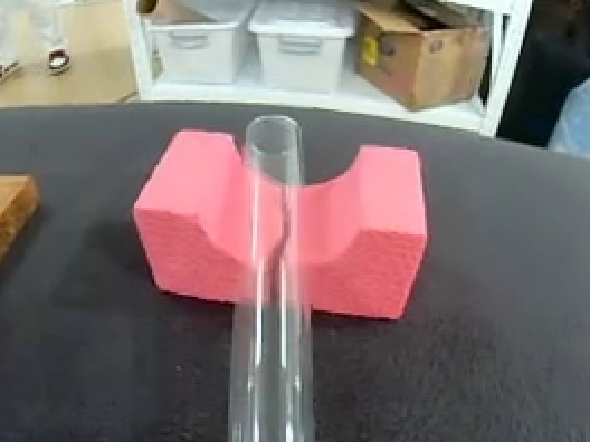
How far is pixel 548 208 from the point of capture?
0.20m

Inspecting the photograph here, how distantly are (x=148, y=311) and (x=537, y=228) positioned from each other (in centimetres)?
16.2

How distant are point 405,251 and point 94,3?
3.54m

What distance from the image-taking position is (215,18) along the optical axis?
1.41m

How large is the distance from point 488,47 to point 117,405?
1.58m

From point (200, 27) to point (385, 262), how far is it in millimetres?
1403

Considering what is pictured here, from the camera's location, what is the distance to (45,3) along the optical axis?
186.3 centimetres

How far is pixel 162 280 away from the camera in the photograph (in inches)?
5.96

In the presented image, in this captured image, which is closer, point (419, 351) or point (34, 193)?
point (419, 351)

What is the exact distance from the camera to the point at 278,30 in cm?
132.1

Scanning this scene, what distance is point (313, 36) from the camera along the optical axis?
1322 mm

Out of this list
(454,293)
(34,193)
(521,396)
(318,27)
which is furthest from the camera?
(318,27)

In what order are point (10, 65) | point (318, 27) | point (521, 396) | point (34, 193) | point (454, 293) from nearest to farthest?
point (521, 396)
point (454, 293)
point (34, 193)
point (318, 27)
point (10, 65)

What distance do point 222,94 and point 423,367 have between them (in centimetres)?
145.3

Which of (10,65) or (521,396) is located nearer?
(521,396)

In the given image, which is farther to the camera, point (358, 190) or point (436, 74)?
point (436, 74)

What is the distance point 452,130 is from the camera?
23.9 centimetres

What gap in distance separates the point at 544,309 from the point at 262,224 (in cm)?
10.7

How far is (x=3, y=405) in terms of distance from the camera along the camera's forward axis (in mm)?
122

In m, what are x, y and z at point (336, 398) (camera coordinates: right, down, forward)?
(0.012, 0.051, 0.130)

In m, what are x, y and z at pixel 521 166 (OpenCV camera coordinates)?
(0.115, -0.031, 0.221)

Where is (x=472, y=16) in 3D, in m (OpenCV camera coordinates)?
(0.573, -0.688, 1.372)

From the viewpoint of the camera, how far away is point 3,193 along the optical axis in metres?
0.17
